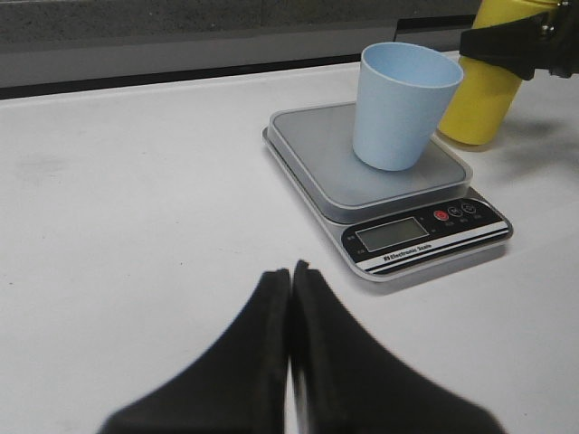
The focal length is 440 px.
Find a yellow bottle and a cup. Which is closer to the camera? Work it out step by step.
Yellow bottle: at (479, 106), depth ≈ 43.7 cm
Cup: at (403, 112), depth ≈ 32.2 cm
Depths: 32.2 < 43.7
Closer: cup
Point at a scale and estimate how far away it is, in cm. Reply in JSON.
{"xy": [394, 223], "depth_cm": 34.6}
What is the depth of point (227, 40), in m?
0.534
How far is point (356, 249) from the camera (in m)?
0.323
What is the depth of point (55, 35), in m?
0.445
